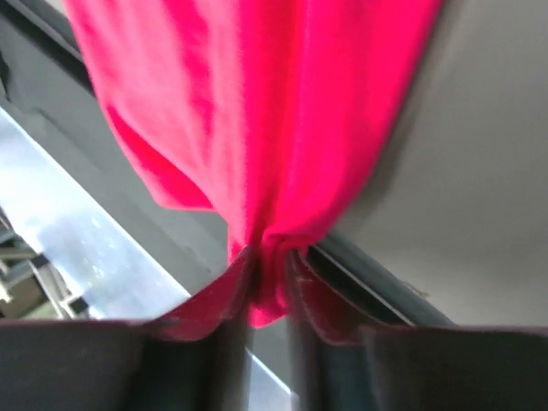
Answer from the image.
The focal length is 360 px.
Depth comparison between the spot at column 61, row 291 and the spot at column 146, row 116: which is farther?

The farther one is the spot at column 61, row 291.

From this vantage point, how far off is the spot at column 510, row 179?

9.6 centimeters from the camera.

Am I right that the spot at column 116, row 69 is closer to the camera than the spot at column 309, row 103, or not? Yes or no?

no

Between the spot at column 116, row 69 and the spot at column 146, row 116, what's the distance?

Looks like 2.7 centimeters.

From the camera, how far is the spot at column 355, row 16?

Approximately 9.3 centimeters.

